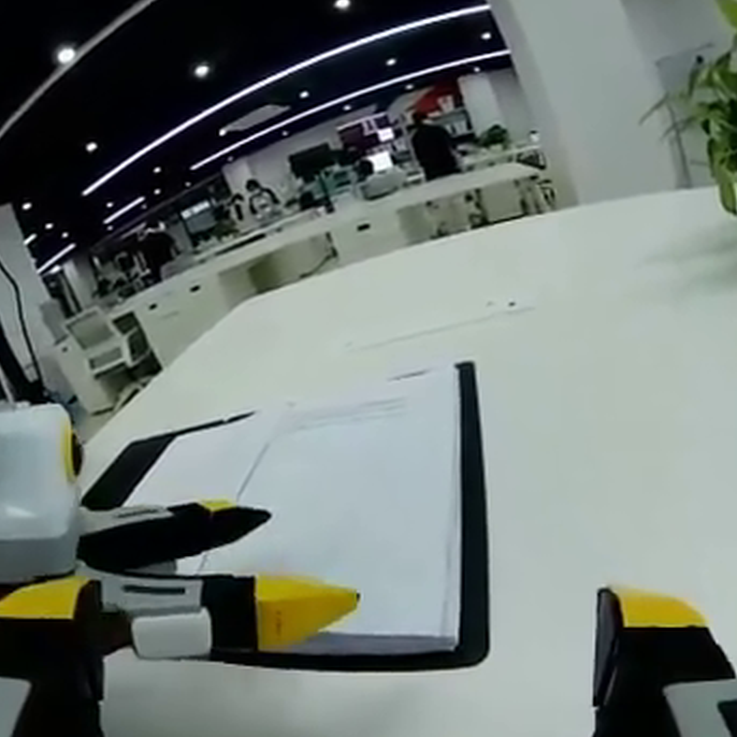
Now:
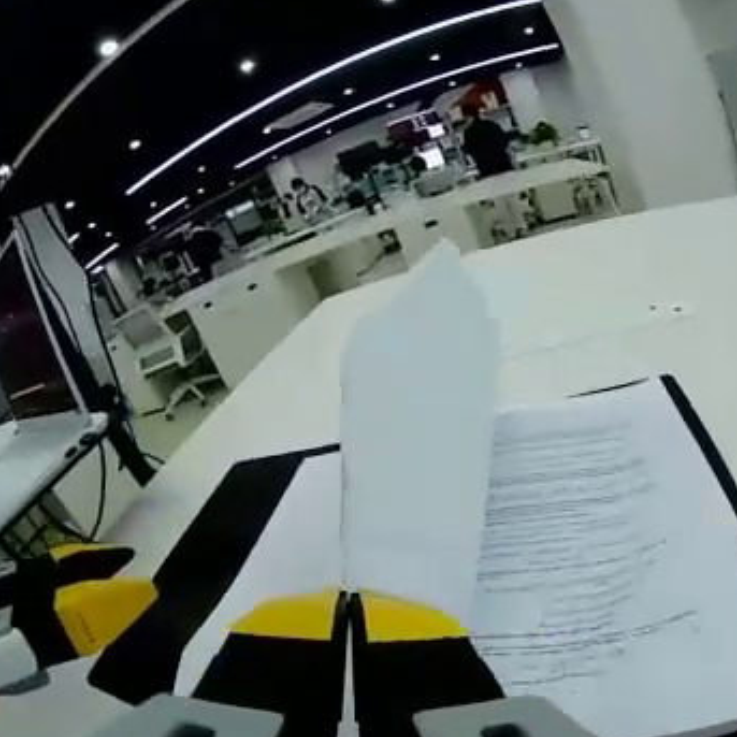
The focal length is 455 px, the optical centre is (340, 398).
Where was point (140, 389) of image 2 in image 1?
[90, 389]
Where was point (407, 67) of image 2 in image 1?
[363, 71]
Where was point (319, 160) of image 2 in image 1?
[274, 161]
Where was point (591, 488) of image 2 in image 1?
[349, 456]
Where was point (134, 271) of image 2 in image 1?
[90, 271]
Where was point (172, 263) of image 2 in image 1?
[128, 263]
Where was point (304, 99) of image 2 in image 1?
[259, 102]
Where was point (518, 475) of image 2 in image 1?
[303, 446]
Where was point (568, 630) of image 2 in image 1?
[286, 557]
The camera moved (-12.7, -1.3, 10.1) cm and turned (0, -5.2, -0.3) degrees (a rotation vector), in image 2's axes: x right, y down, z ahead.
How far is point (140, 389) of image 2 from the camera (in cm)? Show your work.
Match in image 1: (90, 389)
Lens distortion: too large to triangulate
Depth ≈ 337.2 cm
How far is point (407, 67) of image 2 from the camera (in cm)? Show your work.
Match in image 1: (363, 71)
Lens distortion: too large to triangulate
Depth ≈ 505.5 cm
